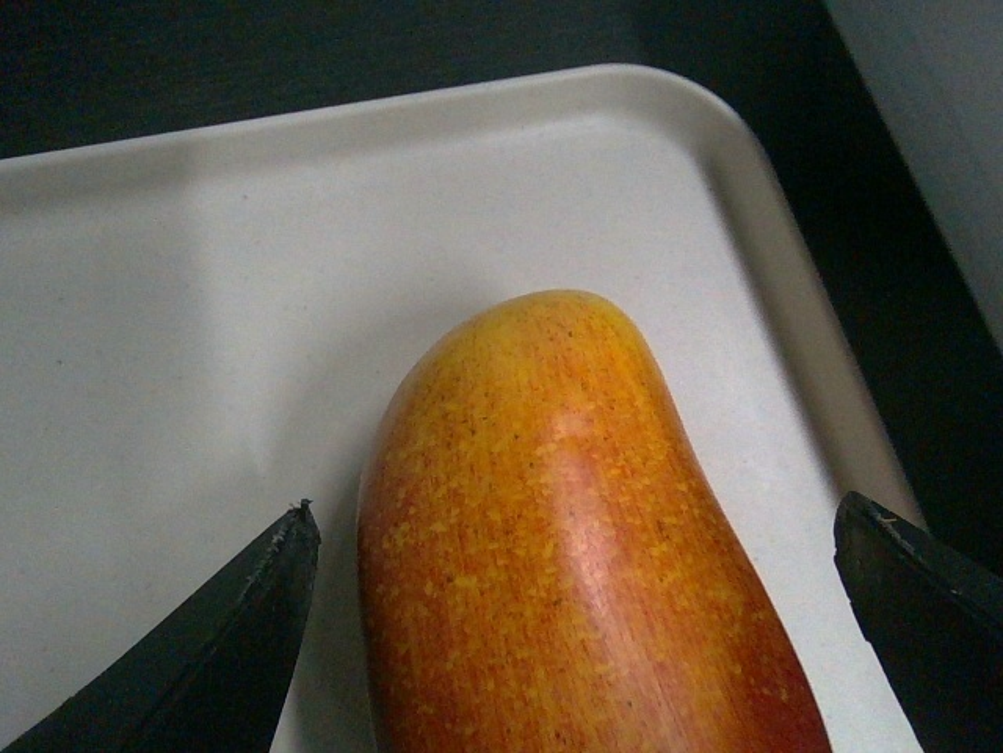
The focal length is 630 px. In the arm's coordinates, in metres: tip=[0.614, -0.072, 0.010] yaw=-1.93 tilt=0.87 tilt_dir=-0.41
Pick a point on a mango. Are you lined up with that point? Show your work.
Mango: at (566, 596)
Going straight down, the gripper lands at: (572, 530)
Offset right in the picture ≈ -0.005 m
Offset up in the picture ≈ -0.010 m
Picture right, in the arm's axes = (cos(yaw), sin(yaw)) = (cos(-1.93), sin(-1.93)) = (-0.352, -0.936)
Picture up, in the arm's axes = (-sin(yaw), cos(yaw)) = (0.936, -0.352)
Move = offset right × picture right + offset up × picture up = -0.005 × (-0.352, -0.936) + (-0.010) × (0.936, -0.352) = (-0.008, 0.008) m
New position = tip + move = (0.614, -0.072) + (-0.008, 0.008) = (0.606, -0.064) m
Distance to move = √((-0.008)² + 0.008²) = 0.011 m
Lined up (within 0.02 m)? 0.011 < 0.02, so yes
